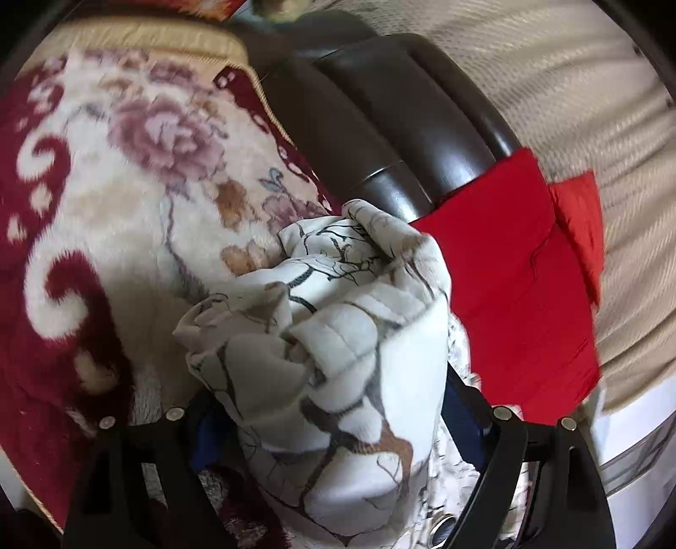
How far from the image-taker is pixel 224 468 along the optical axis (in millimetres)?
93

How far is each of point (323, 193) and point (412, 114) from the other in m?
0.301

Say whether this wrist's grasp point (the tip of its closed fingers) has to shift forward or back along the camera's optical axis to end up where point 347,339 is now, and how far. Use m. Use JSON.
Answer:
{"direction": "back", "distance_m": 0.062}

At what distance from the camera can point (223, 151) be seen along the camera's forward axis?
219 millimetres

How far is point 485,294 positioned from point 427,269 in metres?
0.482

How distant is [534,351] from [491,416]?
2.104ft

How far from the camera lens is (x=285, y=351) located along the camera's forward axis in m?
0.070

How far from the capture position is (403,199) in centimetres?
43.1

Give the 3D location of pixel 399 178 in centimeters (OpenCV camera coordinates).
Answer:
(11.3, -20.5, 43.2)

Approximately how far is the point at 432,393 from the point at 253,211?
0.665 feet

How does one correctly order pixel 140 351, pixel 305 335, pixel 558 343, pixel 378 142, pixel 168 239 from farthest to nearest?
pixel 558 343
pixel 378 142
pixel 168 239
pixel 140 351
pixel 305 335

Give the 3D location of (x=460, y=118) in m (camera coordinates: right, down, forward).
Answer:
(0.284, -0.402, 0.454)

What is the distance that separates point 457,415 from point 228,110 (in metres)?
0.394

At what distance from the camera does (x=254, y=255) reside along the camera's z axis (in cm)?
18.5

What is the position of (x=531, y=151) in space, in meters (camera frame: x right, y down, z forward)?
(0.513, -0.371, 0.471)

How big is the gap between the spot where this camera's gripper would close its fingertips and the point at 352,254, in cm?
5.4

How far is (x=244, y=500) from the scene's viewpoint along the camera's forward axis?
0.295 feet

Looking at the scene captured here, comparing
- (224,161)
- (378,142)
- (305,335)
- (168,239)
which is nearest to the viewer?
(305,335)

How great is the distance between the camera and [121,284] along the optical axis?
9.5 centimetres

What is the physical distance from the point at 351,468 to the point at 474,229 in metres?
0.510

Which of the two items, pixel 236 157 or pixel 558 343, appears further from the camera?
pixel 558 343

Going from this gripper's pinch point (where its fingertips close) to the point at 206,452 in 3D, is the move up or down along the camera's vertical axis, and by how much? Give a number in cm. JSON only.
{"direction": "down", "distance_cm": 1.9}

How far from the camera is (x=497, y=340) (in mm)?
497

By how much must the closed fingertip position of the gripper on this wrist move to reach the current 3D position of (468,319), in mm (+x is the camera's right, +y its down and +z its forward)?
(267, 23, 351)

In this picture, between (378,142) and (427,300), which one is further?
(378,142)

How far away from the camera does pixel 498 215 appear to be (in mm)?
464
